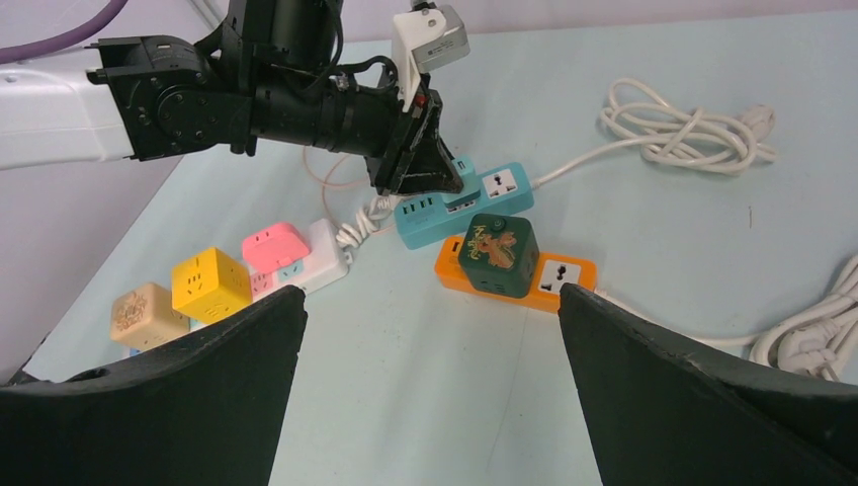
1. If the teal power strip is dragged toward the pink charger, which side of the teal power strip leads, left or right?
left
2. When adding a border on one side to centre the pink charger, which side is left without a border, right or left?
right
